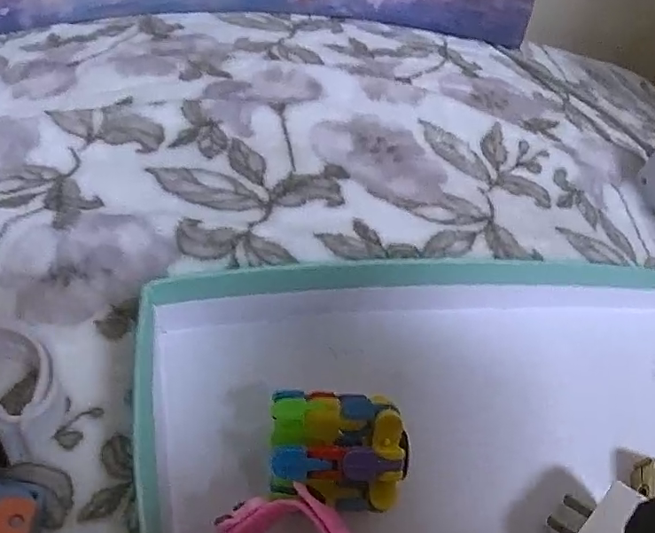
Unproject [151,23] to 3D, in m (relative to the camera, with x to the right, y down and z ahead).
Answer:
(-0.117, -0.188, 0.362)

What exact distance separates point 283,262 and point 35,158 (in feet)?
0.482

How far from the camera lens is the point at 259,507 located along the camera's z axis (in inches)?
5.69

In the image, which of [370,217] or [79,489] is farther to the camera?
[370,217]

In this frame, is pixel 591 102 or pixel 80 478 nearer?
pixel 80 478

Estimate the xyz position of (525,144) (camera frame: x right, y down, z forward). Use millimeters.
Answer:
(121, -82, 319)

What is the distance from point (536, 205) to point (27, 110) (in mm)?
296

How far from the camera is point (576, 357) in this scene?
0.233m

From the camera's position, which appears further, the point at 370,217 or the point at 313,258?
the point at 370,217

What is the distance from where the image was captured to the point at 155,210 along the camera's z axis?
0.243 metres

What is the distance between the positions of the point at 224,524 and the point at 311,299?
0.095m

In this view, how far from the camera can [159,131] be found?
0.279 metres

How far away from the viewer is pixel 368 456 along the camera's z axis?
0.494 ft

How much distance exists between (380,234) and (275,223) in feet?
0.160

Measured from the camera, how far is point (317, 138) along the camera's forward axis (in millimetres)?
293

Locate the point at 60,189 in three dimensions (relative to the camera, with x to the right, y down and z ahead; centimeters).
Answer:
(-12.8, -4.5, 24.8)

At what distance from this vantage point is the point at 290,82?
1.052 feet

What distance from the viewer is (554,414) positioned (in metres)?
0.212

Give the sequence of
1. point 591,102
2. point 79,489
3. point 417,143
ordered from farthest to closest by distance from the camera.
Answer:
point 591,102 > point 417,143 > point 79,489

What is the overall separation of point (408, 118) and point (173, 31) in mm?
174

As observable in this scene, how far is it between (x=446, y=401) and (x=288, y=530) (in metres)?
0.081

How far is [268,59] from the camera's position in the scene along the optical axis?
0.337m

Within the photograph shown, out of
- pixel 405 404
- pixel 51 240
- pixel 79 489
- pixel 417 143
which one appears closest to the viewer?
pixel 79 489
